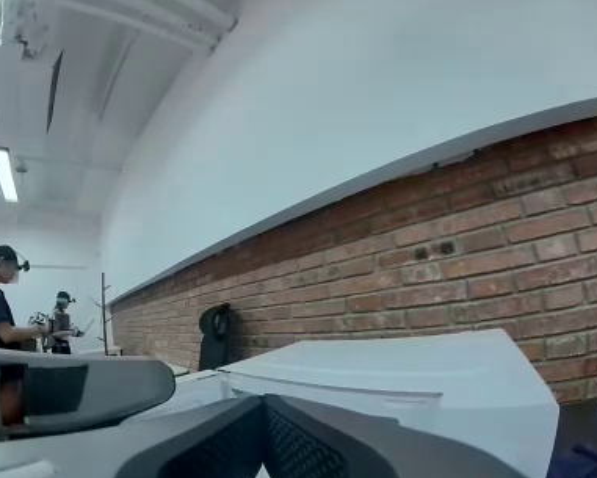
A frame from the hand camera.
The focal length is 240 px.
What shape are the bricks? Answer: Rectangular
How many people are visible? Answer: Two people are visible, both at the left side.
Is the spot at column 426, row 387 nearer the camera than the surface at column 287, row 270 is? (yes/no) Answer: Yes.
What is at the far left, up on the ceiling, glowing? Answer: A ceiling light
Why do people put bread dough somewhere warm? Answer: Warmth helps the yeast work faster, so the dough rises.
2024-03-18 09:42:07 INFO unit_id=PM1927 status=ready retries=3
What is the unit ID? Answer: The unit ID is PM1927.
